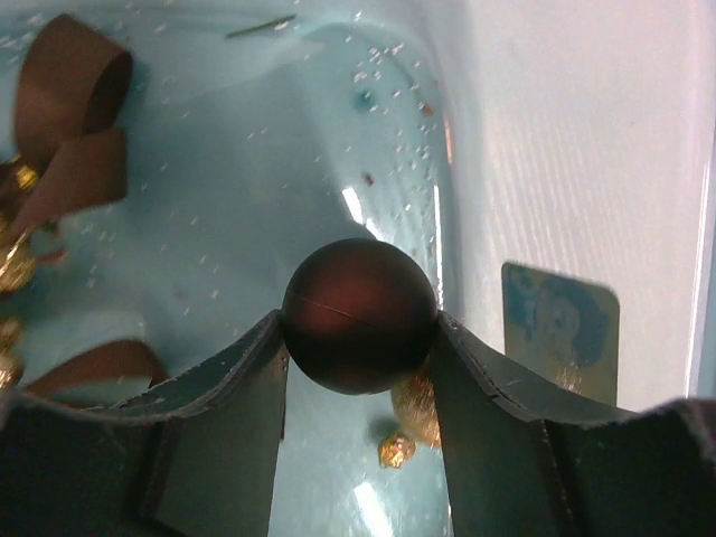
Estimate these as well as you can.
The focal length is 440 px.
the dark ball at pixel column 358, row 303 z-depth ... 4.7 in
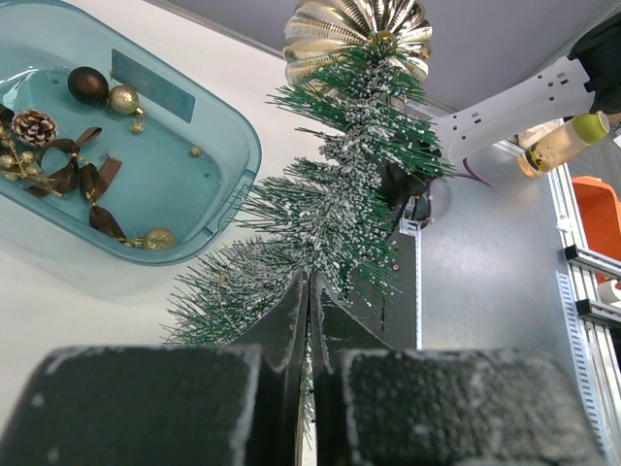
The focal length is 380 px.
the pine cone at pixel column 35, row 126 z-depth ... 17.3 in
